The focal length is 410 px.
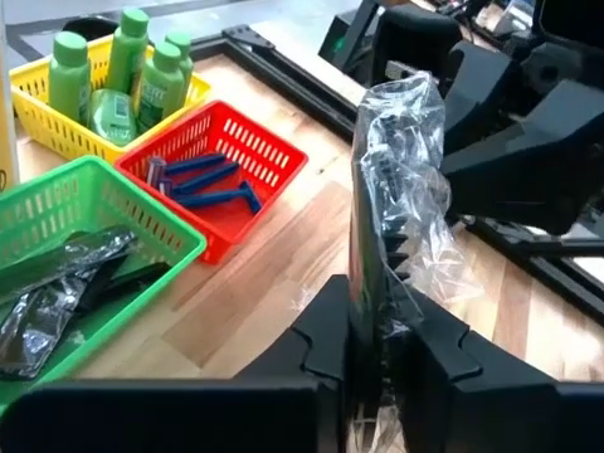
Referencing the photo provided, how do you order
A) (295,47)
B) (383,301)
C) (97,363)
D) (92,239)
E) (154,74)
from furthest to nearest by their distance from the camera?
(295,47) > (154,74) > (92,239) > (97,363) > (383,301)

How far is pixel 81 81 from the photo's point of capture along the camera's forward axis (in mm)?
333

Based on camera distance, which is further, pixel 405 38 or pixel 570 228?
pixel 405 38

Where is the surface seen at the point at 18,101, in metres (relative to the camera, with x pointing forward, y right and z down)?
(0.330, -0.221, -0.098)

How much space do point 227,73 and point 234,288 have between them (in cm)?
34.8

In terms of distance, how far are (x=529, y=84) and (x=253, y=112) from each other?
405mm

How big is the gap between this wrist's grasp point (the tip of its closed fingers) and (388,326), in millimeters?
35

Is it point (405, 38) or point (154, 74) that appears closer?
point (405, 38)

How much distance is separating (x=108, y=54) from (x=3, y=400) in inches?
13.05

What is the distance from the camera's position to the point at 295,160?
1.370 ft

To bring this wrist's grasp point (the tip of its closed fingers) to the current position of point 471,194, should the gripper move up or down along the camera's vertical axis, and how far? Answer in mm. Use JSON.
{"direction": "up", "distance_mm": 31}

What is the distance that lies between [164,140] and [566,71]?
30.1 cm

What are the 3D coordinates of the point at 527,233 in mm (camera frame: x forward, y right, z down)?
(564, 325, 10)

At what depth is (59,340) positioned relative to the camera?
247mm

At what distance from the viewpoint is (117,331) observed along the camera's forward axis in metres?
0.292

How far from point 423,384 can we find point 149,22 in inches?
16.38

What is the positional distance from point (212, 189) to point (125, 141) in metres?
0.088

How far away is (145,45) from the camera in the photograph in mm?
398

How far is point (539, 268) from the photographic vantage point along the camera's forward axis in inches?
21.08

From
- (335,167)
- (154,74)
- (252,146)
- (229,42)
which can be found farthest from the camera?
(229,42)

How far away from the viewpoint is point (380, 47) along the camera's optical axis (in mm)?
217

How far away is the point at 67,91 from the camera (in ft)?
1.090

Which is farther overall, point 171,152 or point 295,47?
point 295,47

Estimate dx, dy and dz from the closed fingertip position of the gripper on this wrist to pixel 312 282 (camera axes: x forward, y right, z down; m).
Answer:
(0.280, -0.006, 0.033)

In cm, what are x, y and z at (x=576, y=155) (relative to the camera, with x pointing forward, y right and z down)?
(14.4, 10.2, -2.7)

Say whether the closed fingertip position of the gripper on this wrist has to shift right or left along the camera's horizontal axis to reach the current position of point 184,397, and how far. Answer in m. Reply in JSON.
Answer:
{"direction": "left", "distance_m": 0.027}

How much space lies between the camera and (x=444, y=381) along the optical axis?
60 mm
